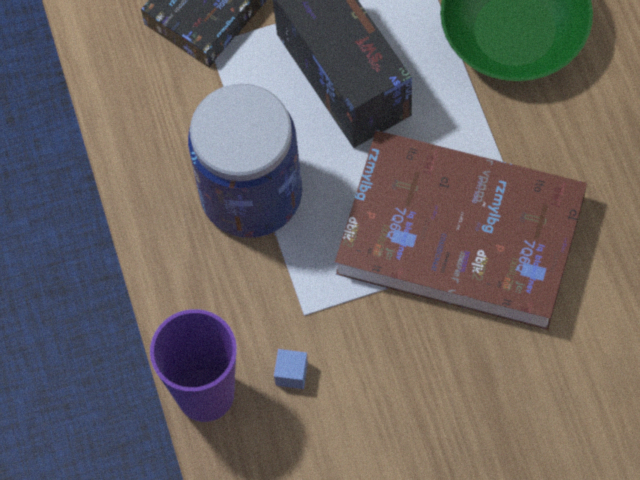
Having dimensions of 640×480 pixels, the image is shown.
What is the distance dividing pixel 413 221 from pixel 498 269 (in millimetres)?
83

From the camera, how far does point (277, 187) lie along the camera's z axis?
180.6 centimetres

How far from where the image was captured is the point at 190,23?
6.352 feet

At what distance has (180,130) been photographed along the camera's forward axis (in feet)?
6.334

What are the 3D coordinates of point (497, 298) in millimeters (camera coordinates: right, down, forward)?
(147, 48, 1826)

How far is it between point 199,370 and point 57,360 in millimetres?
723

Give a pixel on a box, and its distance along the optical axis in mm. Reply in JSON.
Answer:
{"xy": [346, 64], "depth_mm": 1860}

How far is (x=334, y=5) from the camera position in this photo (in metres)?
1.882

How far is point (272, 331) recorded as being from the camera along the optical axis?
6.090 feet

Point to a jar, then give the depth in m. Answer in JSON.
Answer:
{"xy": [245, 160], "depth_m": 1.770}

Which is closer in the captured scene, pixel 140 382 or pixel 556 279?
pixel 556 279

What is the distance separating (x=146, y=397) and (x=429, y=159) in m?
0.743

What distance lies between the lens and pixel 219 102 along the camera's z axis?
1791mm

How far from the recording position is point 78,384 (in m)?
2.523

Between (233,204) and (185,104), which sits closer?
(233,204)

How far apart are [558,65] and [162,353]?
1.425 ft

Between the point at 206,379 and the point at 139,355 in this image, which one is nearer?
the point at 206,379

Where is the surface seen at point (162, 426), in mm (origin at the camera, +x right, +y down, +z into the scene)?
(-178, 211, 2500)

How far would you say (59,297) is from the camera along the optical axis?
8.414 feet
